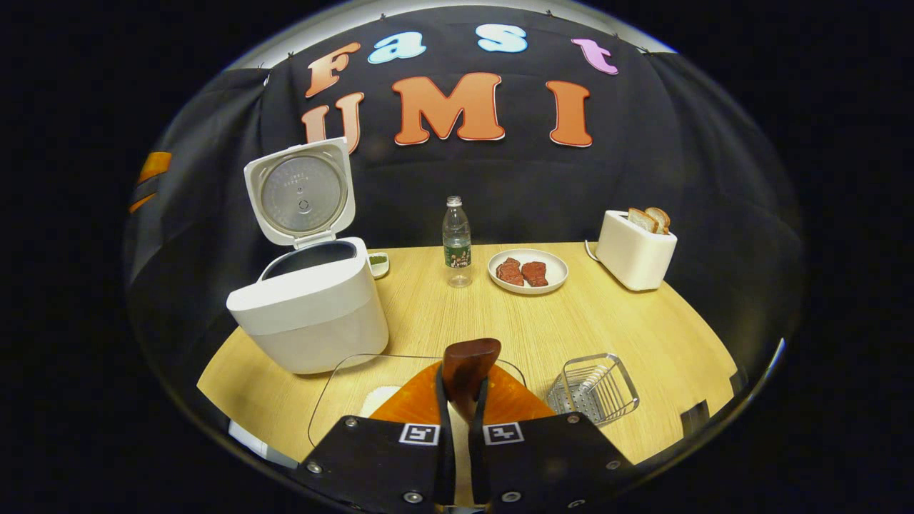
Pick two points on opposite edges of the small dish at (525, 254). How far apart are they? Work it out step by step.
True span ≈ 20.2 cm
Edge pixels: (488, 271), (568, 271)
Span in the image = 568 - 488 = 80 px
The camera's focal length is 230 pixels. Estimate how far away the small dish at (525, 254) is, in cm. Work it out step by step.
Depth = focal length × true span / span in the image = 230 × 20.2 / 80 = 58.1 cm
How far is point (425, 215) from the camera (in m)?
0.780
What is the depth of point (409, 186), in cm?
72.7
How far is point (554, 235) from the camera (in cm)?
78.4
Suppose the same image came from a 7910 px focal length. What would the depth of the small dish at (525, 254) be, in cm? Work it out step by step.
Depth = focal length × true span / span in the image = 7910 × 20.2 / 80 = 1997.3 cm
